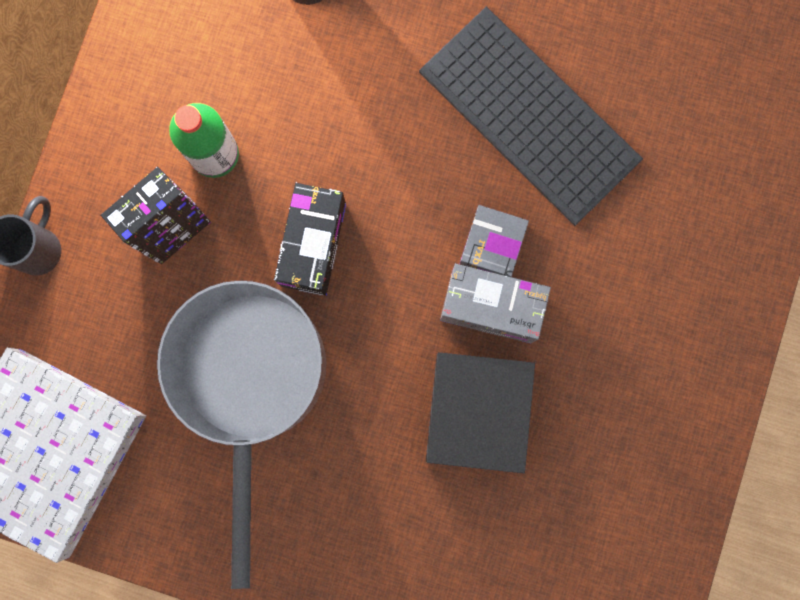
How far does the box at (x=55, y=452) lie from the point of view of this shot? A rough figure will do. Answer in a sentence.
From the lens, the box at (x=55, y=452) is about 1.2 m away.
Tell me the distance from the viewpoint to the bottle at (x=204, y=140). A rough figure will do. Answer in a sentence.
The camera sees the bottle at (x=204, y=140) at a depth of 1.2 m.
Quick check: how far is the pot at (x=241, y=380) from the spot at pixel (x=473, y=34)? A rough figure will do. Answer in a sentence.
The estimated distance from the spot at pixel (x=473, y=34) to the pot at (x=241, y=380) is 0.6 m.
